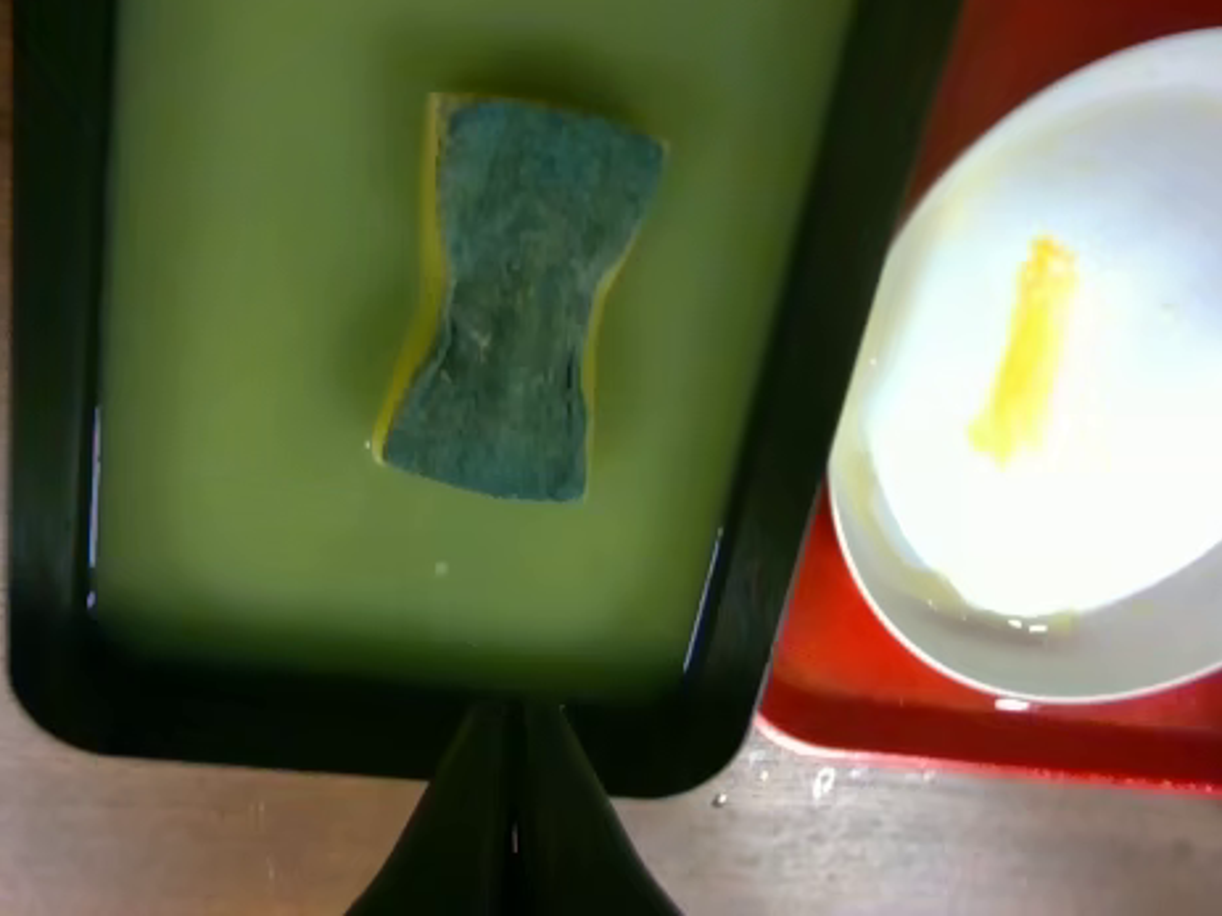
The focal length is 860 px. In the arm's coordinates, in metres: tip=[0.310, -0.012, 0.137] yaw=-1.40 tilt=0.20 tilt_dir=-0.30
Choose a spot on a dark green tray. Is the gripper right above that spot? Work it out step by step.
Dark green tray: at (270, 719)
Going straight down, the gripper lands at: (474, 448)
Offset right in the picture ≈ -0.056 m
Offset up in the picture ≈ -0.080 m
Picture right, in the arm's axes = (cos(yaw), sin(yaw)) = (cos(-1.40), sin(-1.40)) = (0.170, -0.985)
Picture up, in the arm's axes = (-sin(yaw), cos(yaw)) = (0.985, 0.170)
Move = offset right * picture right + offset up * picture up = -0.056 * (0.170, -0.985) + (-0.080) * (0.985, 0.170) = (-0.088, 0.042) m
Target = tip + move = (0.310, -0.012) + (-0.088, 0.042) = (0.222, 0.030) m
Length of the move = sqrt((-0.088)^2 + 0.042^2) = 0.098 m
Lined up (within 0.02 m)? 0.098 >= 0.02, so no
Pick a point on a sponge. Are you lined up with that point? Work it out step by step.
Sponge: at (539, 180)
Going straight down, the gripper lands at: (474, 448)
Offset right in the picture ≈ 0.015 m
Offset up in the picture ≈ 0.062 m
Picture right, in the arm's axes = (cos(yaw), sin(yaw)) = (cos(-1.40), sin(-1.40)) = (0.170, -0.985)
Picture up, in the arm's axes = (-sin(yaw), cos(yaw)) = (0.985, 0.170)
Move = offset right * picture right + offset up * picture up = 0.015 * (0.170, -0.985) + 0.062 * (0.985, 0.170) = (0.064, -0.004) m
Target = tip + move = (0.310, -0.012) + (0.064, -0.004) = (0.374, -0.016) m
Length of the move = sqrt(0.064^2 + (-0.004)^2) = 0.064 m
Lined up (within 0.02 m)? 0.064 >= 0.02, so no
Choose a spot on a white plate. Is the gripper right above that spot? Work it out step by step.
White plate: at (1096, 455)
Going straight down, the gripper lands at: (474, 448)
Offset right in the picture ≈ 0.188 m
Offset up in the picture ≈ -0.014 m
Picture right, in the arm's axes = (cos(yaw), sin(yaw)) = (cos(-1.40), sin(-1.40)) = (0.170, -0.985)
Picture up, in the arm's axes = (-sin(yaw), cos(yaw)) = (0.985, 0.170)
Move = offset right * picture right + offset up * picture up = 0.188 * (0.170, -0.985) + (-0.014) * (0.985, 0.170) = (0.018, -0.188) m
Target = tip + move = (0.310, -0.012) + (0.018, -0.188) = (0.328, -0.200) m
Length of the move = sqrt(0.018^2 + (-0.188)^2) = 0.189 m
Lined up (within 0.02 m)? 0.189 >= 0.02, so no
